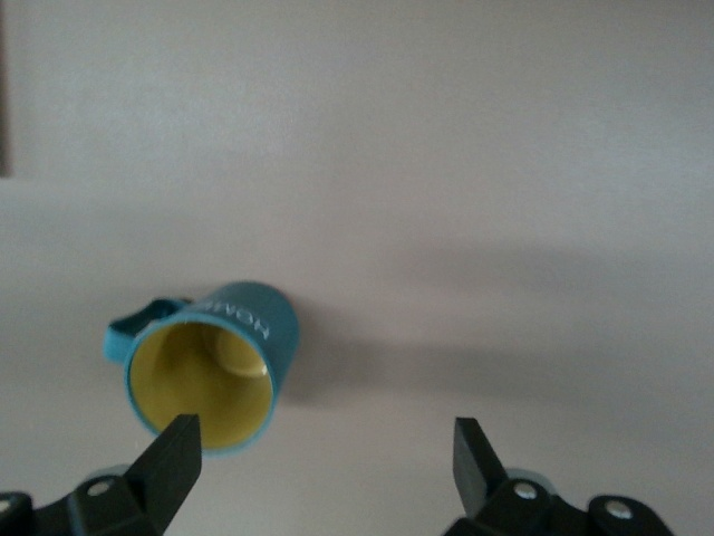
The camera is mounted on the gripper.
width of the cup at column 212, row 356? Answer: Just about 11 cm.
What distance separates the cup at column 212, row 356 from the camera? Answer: Depth: 33 cm.
